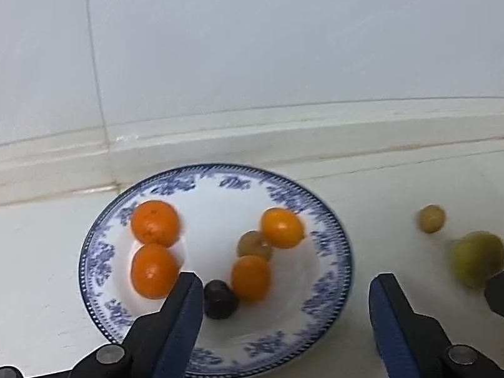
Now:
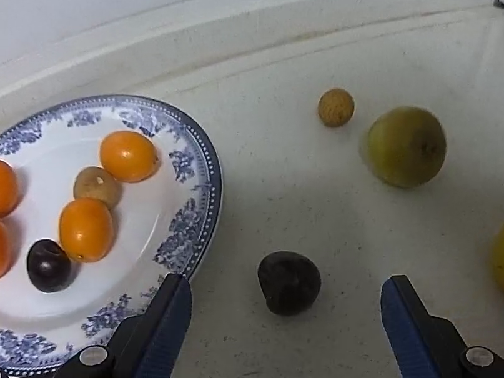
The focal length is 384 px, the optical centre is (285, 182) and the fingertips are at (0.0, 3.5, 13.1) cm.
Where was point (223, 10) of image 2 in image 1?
[355, 116]
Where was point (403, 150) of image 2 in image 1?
[478, 263]
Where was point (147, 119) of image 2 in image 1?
[291, 198]
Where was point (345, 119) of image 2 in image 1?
[437, 228]
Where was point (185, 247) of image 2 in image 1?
[327, 305]
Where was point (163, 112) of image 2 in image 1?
[303, 195]
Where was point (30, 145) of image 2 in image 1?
[184, 193]
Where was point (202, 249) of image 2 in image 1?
[340, 309]
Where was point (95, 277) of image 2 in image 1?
[251, 314]
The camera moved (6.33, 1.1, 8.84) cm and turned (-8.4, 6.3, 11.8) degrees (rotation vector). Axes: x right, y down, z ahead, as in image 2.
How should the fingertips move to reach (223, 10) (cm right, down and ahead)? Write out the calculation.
Match in image 1: (355, 116)
Lens distortion: too large to triangulate
Depth by eye ~ 31.2 cm
Right of the camera ~ -5.5 cm
Down from the camera ~ -15.2 cm
From the fingertips = (right, down, depth) - fingertips = (-5.5, -15.2, 31.2) - (0.0, 3.5, 13.1) = (-5.5, -18.7, 18.1) cm
Between the fingers? no
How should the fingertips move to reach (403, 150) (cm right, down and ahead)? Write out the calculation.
Match in image 1: (478, 263)
Lens distortion: too large to triangulate
Depth by eye ~ 20.4 cm
Right of the camera ~ 6.5 cm
Down from the camera ~ -1.8 cm
From the fingertips = (right, down, depth) - fingertips = (6.5, -1.8, 20.4) - (0.0, 3.5, 13.1) = (6.5, -5.3, 7.3) cm
Between the fingers? no
